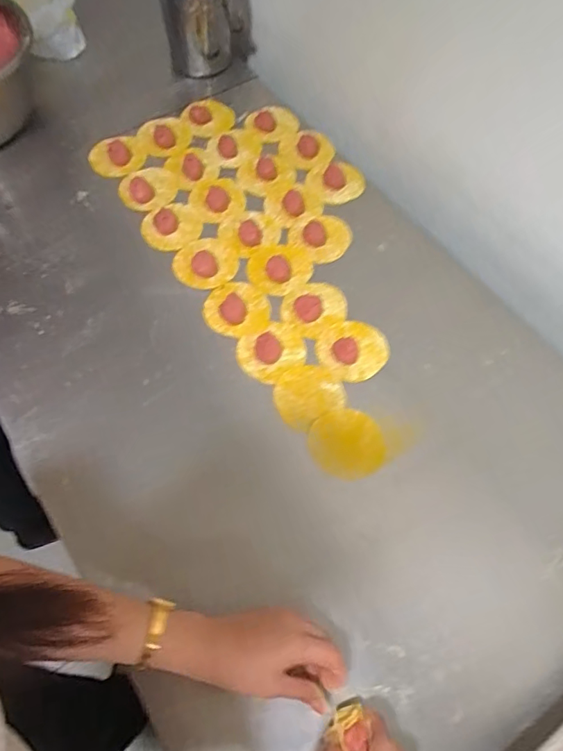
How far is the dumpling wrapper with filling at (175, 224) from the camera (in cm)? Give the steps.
Opposite edges: (140, 227), (203, 227)
Actual size: about 8.8 cm
Size in the image = 203 - 140 = 63 px
Focal length: about 500 px
Depth = focal length * actual size / size in the image = 500 * 8.8 / 63 = 69.8 cm
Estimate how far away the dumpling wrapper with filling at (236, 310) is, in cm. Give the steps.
Opposite edges: (202, 310), (271, 310)
Actual size: about 8.9 cm
Size in the image = 271 - 202 = 69 px
Depth = focal length * actual size / size in the image = 500 * 8.9 / 69 = 64.5 cm
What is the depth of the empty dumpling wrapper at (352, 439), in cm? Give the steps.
Opposite edges: (307, 444), (387, 444)
Actual size: about 9.1 cm
Size in the image = 387 - 307 = 80 px
Depth = focal length * actual size / size in the image = 500 * 9.1 / 80 = 56.9 cm
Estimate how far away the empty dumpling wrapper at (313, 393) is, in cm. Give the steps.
Opposite edges: (282, 420), (341, 382)
Actual size: about 8.4 cm
Size in the image = sqrt((341 - 282)^2 + (420 - 382)^2) = 70 px
Depth = focal length * actual size / size in the image = 500 * 8.4 / 70 = 60.0 cm
